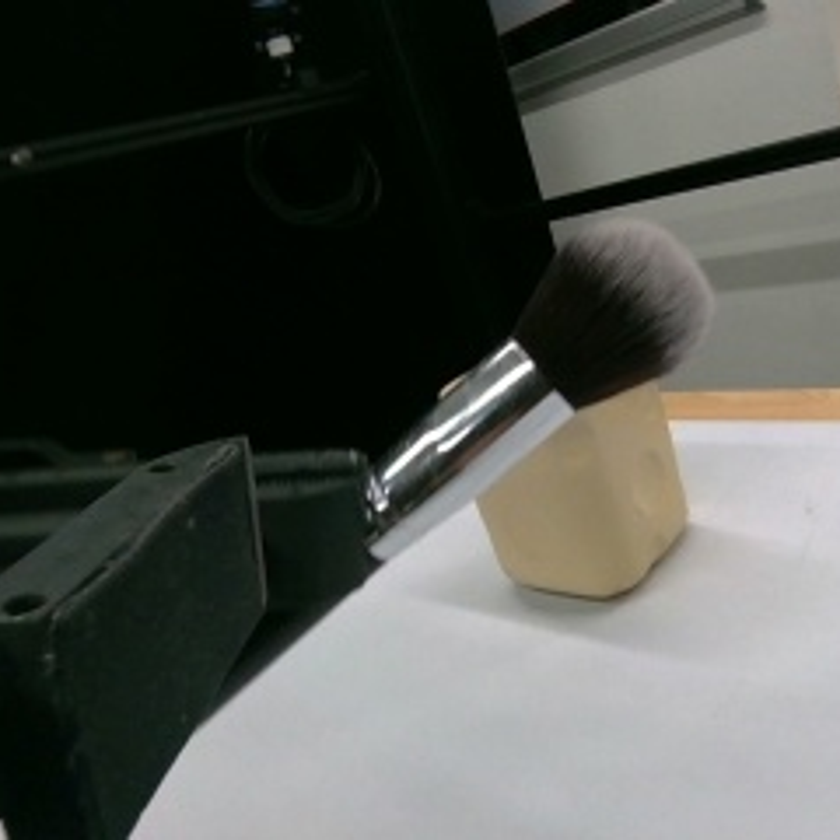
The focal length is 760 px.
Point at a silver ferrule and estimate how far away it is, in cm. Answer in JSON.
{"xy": [502, 411], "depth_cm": 15.0}
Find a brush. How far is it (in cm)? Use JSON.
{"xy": [614, 316], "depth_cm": 14.2}
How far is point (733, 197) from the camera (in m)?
1.49
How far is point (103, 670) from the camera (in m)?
0.06
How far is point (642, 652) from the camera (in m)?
0.32
